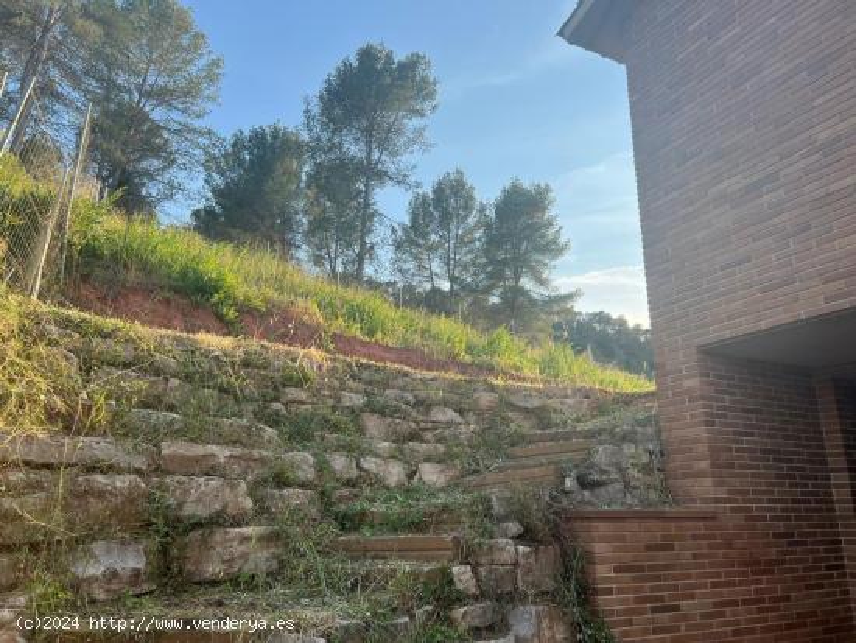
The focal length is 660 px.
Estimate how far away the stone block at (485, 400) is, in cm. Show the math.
Edge pixels: (473, 401), (499, 401)
Real size ≈ 27.9 cm
Size in the image = 499 - 473 = 26 px
Depth = focal length × real size / size in the image = 660 × 27.9 / 26 = 708.2 cm
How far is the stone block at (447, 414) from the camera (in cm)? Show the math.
Edge pixels: (427, 415), (462, 417)
Real size ≈ 35.4 cm
Size in the image = √((462 - 427)² + (417 - 415)²) = 35 px
Depth = focal length × real size / size in the image = 660 × 35.4 / 35 = 667.5 cm
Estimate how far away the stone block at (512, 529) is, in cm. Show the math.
Edge pixels: (495, 529), (524, 529)
Real size ≈ 18.8 cm
Size in the image = 524 - 495 = 29 px
Depth = focal length × real size / size in the image = 660 × 18.8 / 29 = 427.9 cm
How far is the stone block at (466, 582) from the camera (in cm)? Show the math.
Edge pixels: (460, 564), (469, 595)
Real size ≈ 19.4 cm
Size in the image = √((469 - 460)² + (595 - 564)²) = 32 px
Depth = focal length × real size / size in the image = 660 × 19.4 / 32 = 400.1 cm
